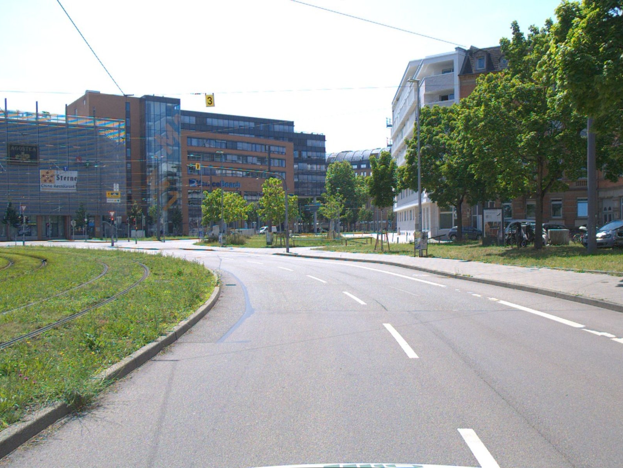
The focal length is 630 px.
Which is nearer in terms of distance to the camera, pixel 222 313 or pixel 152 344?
pixel 152 344

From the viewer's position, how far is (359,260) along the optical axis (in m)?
33.2

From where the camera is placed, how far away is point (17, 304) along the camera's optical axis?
1235 cm

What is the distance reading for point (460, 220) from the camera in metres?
65.0

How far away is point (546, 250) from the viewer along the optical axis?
30.6 metres

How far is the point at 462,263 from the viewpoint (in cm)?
2656

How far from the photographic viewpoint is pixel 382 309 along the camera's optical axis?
12783 millimetres

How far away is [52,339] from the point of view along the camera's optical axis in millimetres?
8128

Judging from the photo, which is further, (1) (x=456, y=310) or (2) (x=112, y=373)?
(1) (x=456, y=310)

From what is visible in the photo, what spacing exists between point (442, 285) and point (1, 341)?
13426 mm

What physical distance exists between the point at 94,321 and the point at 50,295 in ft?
20.0

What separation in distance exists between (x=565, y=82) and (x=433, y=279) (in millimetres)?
9248

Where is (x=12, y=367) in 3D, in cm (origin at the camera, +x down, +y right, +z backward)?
(125, -295, -634)

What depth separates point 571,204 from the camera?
60.0 m

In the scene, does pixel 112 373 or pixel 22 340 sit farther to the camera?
pixel 22 340

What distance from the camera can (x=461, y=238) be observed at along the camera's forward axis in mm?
52190

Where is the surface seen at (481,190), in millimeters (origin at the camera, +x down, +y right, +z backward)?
(-2803, 11635, -42567)

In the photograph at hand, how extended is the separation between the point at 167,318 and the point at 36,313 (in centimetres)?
236

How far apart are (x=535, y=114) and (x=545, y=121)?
2.96 meters

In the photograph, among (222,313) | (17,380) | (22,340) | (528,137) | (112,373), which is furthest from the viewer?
(528,137)

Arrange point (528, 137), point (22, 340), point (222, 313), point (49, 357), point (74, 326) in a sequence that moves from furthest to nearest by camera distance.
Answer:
point (528, 137)
point (222, 313)
point (74, 326)
point (22, 340)
point (49, 357)

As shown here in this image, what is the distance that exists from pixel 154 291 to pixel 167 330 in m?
5.20

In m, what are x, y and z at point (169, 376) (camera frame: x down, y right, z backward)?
(1.41, -1.47, -6.62)
